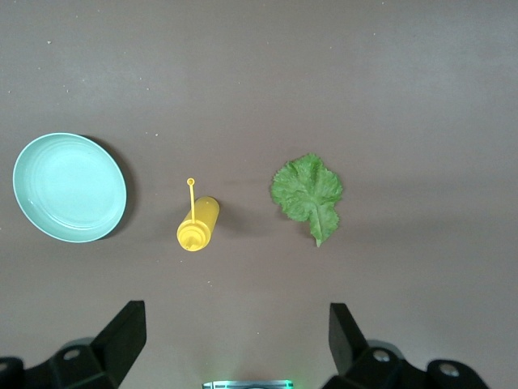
1. Starting from the centre of the picture, which direction leads away from the mint-green plate at pixel column 69, row 185, right or left? Format: JSON
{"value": "right"}
2. In normalised coordinates running from -1 at the left edge to +1 at the right edge, is the mint-green plate at pixel column 69, row 185's horizontal coordinate positive or negative? Format: JSON
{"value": "negative"}
3. The arm nudges the lettuce leaf directly toward the yellow squeeze bottle at pixel column 197, row 227. In which image direction does the lettuce leaf move, left or right? Format: JSON
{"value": "left"}
4. Which should a helper touch first if told to work through the objects from right to left in this photo, the lettuce leaf or the yellow squeeze bottle at pixel column 197, row 227? Format: JSON
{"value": "the lettuce leaf"}
